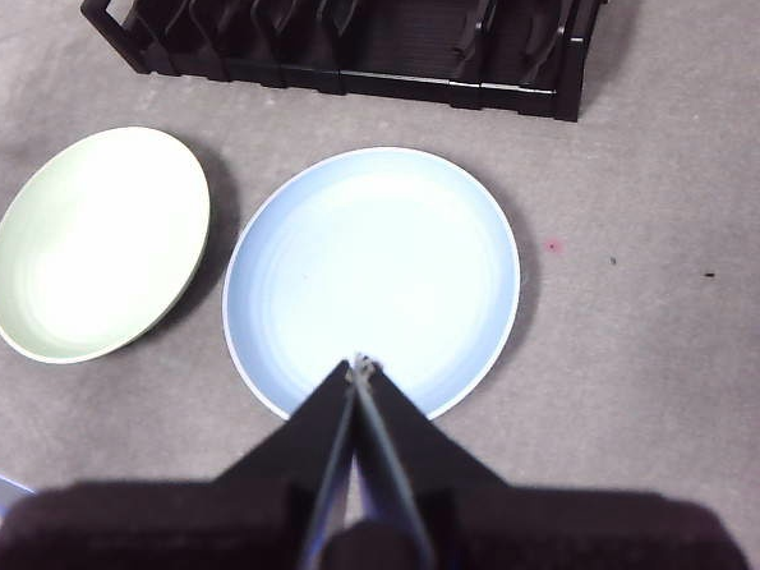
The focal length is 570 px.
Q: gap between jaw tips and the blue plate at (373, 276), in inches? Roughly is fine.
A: Estimated at 11 in.
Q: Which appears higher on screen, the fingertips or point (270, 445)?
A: In the image, the fingertips appear higher than point (270, 445).
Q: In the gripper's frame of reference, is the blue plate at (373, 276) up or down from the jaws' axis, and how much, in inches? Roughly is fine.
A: The gripper should go 3 in down.
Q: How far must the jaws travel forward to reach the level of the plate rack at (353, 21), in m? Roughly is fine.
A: 0.40 m forward.
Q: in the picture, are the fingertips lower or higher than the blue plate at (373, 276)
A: In the picture, the fingertips appear lower than the blue plate at (373, 276).
